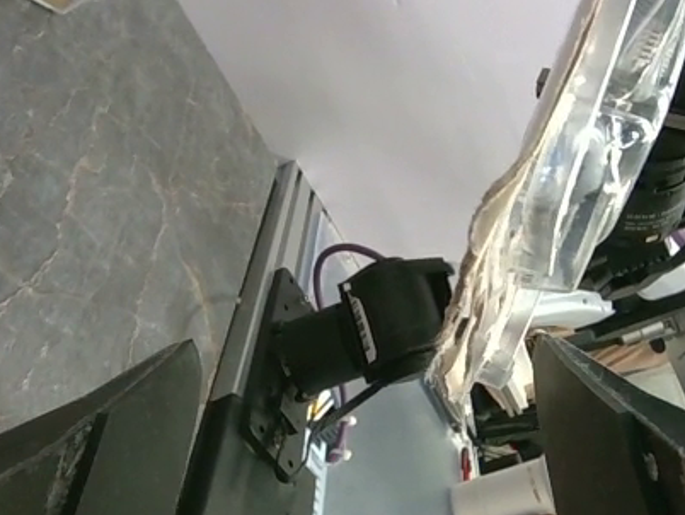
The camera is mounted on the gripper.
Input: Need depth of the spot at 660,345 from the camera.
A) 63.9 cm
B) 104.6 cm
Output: B
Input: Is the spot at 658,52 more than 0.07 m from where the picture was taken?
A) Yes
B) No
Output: A
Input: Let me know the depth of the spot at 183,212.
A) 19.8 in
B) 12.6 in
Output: A
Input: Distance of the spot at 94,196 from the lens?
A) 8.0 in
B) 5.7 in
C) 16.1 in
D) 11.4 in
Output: C
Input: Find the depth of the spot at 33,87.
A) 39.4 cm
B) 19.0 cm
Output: A
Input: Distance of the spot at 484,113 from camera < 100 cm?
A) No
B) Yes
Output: B
